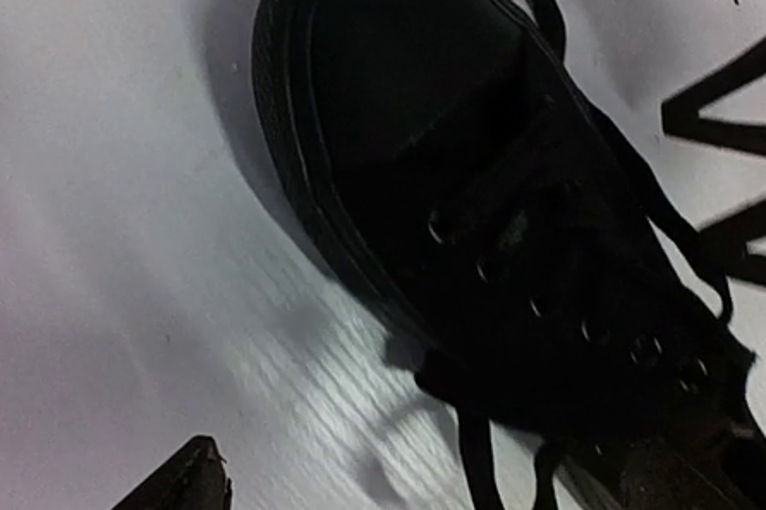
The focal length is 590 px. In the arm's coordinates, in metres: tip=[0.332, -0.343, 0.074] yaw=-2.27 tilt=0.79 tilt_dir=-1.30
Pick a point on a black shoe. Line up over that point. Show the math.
Black shoe: at (455, 179)
Where the gripper would land: (310, 394)
Gap right in the picture ≈ 0.019 m
Gap up in the picture ≈ 0.057 m
Picture right, in the arm's axes = (cos(yaw), sin(yaw)) = (cos(-2.27), sin(-2.27)) = (-0.644, -0.765)
Picture up, in the arm's axes = (-sin(yaw), cos(yaw)) = (0.765, -0.644)
Move = gap right × picture right + gap up × picture up = 0.019 × (-0.644, -0.765) + 0.057 × (0.765, -0.644) = (0.031, -0.051) m
New position = tip + move = (0.332, -0.343) + (0.031, -0.051) = (0.363, -0.394) m
Length of the move = √(0.031² + (-0.051)²) = 0.060 m
Already lined up (within 0.02 m)? 0.060 ≥ 0.02, so no
